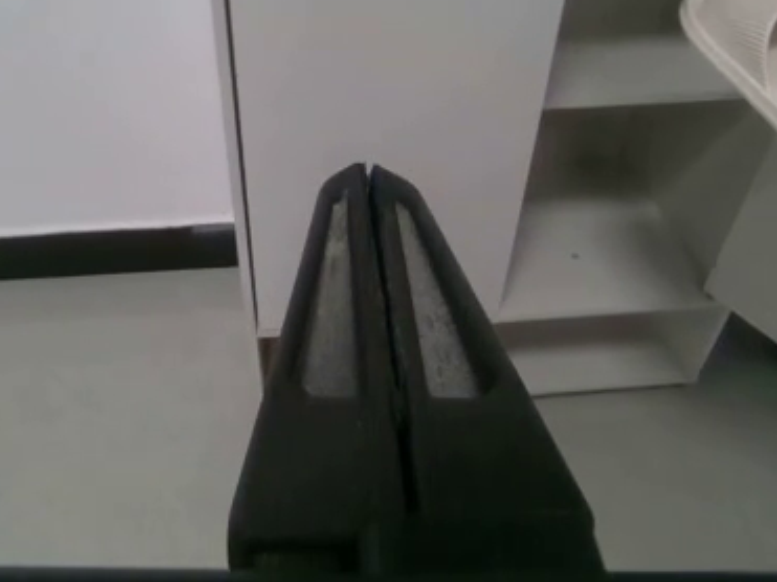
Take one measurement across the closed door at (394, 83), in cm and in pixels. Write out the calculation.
True size ≈ 20.4 cm
Edge pixels: (235, 83), (545, 83)
Apparent size = 545 − 235 = 310 px
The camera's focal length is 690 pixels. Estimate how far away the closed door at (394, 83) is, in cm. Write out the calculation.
Distance = focal length × true size ÷ apparent size = 690 × 20.4 ÷ 310 = 45.4 cm
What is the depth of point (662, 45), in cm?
59.7
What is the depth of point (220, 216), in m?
0.765
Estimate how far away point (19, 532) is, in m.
0.578
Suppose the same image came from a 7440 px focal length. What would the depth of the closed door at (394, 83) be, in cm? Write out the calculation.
Distance = focal length × true size ÷ apparent size = 7440 × 20.4 ÷ 310 = 489.6 cm
